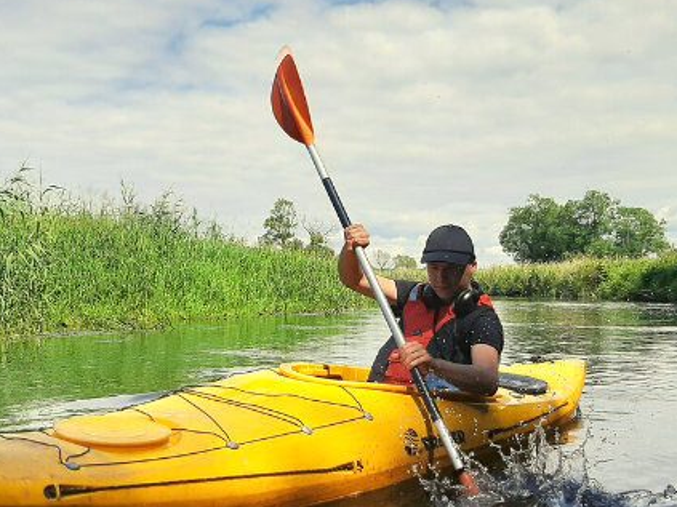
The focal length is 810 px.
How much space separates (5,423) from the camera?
172 inches

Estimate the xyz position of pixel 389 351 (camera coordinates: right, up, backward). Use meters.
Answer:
(0.27, -0.52, -4.27)

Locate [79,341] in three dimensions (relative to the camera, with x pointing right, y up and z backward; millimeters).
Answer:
(-2917, -992, -8933)

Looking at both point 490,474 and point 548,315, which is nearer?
point 490,474

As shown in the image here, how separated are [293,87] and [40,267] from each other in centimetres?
531

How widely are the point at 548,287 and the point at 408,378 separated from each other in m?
32.4

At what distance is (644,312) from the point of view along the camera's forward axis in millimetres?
19353

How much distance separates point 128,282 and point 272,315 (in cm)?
403

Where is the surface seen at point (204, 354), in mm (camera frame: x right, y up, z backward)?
(-1351, -1015, -8012)

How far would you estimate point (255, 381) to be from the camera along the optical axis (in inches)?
138

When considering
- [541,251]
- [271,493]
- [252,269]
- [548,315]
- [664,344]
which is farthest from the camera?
[541,251]

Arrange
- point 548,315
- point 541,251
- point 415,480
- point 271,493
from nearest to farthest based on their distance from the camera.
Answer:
point 271,493 < point 415,480 < point 548,315 < point 541,251

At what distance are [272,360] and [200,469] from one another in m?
4.65

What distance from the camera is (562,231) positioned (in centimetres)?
6684

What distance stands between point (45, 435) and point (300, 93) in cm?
280

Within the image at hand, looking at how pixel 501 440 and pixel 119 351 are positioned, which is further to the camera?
pixel 119 351

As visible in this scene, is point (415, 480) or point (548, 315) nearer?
point (415, 480)

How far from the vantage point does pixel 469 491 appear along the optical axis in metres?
3.51

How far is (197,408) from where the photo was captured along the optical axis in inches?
125

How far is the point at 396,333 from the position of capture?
12.7 ft

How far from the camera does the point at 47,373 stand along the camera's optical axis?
6299mm

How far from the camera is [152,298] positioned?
11.8m

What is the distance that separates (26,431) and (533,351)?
7.64 meters
